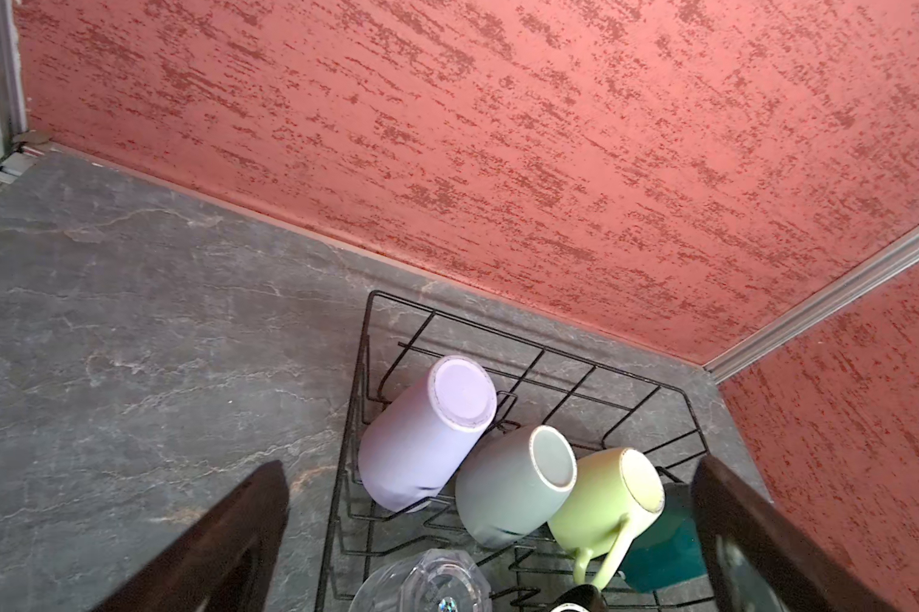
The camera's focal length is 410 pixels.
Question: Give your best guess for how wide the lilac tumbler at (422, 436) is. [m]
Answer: Close to 0.072m.

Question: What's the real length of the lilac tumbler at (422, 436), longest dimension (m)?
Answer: Approximately 0.144m.

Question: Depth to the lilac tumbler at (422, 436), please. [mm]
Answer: It's 315mm away.

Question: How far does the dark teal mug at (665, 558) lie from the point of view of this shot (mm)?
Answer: It's about 418mm away.

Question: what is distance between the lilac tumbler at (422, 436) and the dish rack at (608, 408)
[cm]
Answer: The distance is about 41.5cm.

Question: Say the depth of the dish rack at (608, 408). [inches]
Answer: The dish rack at (608, 408) sits about 25.2in away.

